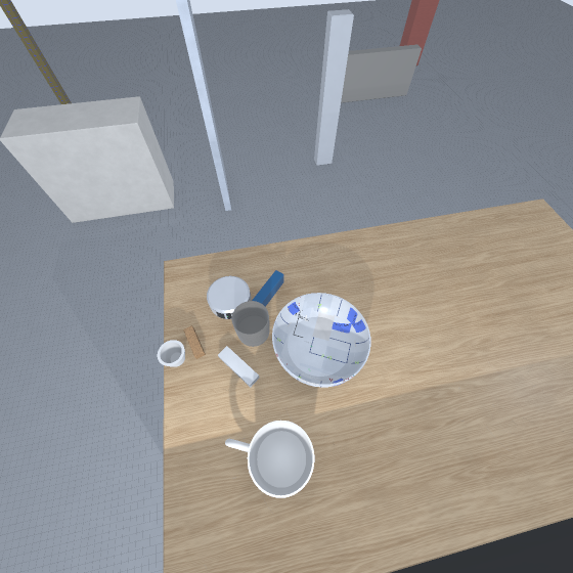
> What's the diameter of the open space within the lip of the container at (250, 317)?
63 mm
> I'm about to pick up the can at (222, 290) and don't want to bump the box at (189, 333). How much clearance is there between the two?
47 mm
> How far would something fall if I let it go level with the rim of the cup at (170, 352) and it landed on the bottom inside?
31 mm
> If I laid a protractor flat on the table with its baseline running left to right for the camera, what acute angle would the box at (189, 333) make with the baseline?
61°
